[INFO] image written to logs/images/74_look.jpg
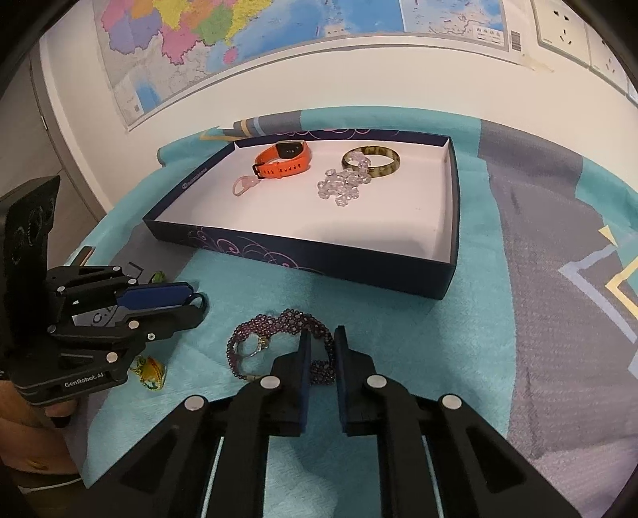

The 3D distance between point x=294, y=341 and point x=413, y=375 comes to 6.7 centimetres.
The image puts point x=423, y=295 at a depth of 13.3 centimetres.
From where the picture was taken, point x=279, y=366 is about 9.0 centimetres away.
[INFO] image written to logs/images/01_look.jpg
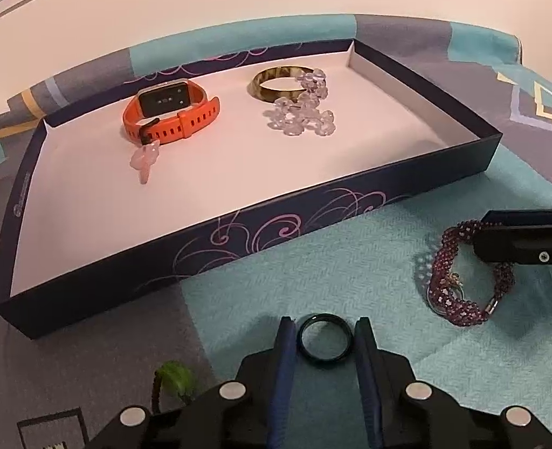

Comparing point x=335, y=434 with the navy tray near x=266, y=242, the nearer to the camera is point x=335, y=434.
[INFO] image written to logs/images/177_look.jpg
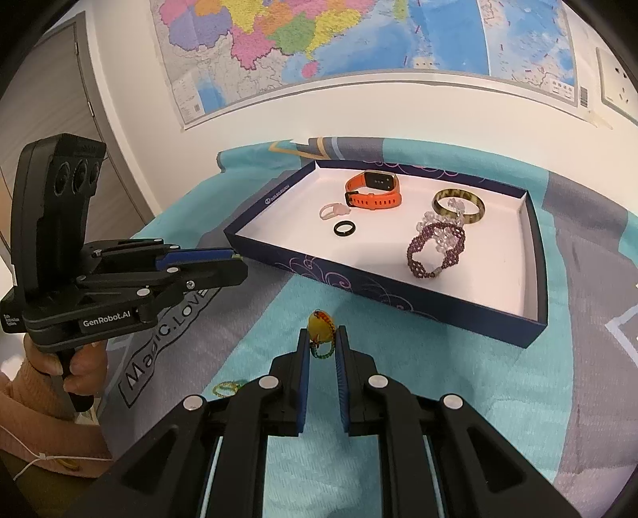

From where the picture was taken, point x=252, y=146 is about 47.4 centimetres away.
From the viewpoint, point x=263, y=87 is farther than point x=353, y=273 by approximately 19.0 centimetres.
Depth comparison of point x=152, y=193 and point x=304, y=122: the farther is point x=152, y=193.
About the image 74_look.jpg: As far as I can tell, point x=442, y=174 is 20.8 centimetres from the camera.
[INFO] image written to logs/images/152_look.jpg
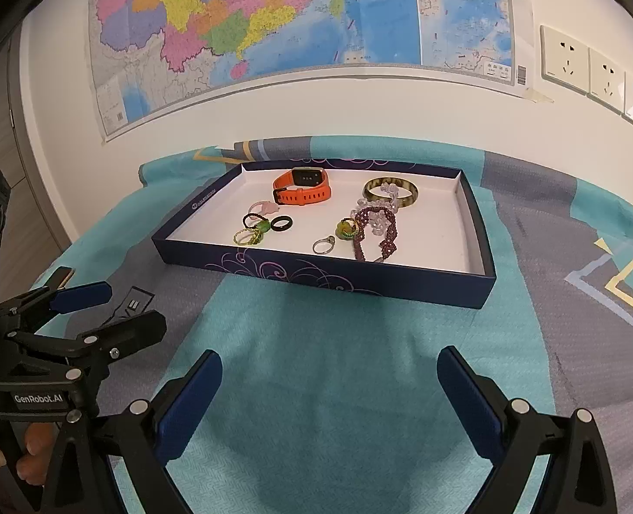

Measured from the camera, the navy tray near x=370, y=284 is 17.5 centimetres away.
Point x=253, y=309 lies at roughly 18.7 centimetres from the camera.
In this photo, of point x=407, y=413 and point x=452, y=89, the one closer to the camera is point x=407, y=413.
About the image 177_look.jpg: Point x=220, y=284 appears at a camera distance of 14.3 centimetres.
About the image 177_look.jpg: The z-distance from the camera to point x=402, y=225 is 23.5 centimetres.
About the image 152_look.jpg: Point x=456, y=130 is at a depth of 30.7 centimetres.
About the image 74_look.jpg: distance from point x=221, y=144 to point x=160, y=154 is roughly 23.5 centimetres
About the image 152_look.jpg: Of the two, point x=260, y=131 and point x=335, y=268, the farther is point x=260, y=131.
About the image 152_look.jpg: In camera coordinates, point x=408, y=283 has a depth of 16.4 centimetres.
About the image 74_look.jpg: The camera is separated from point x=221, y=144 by 40.1 centimetres.
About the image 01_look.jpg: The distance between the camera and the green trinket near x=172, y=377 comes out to 10.7 centimetres.
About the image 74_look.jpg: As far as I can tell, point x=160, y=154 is 47.0 centimetres from the camera.
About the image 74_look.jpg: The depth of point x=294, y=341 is 13.4 centimetres.
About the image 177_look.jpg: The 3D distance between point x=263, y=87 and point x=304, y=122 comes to 12.2 centimetres.
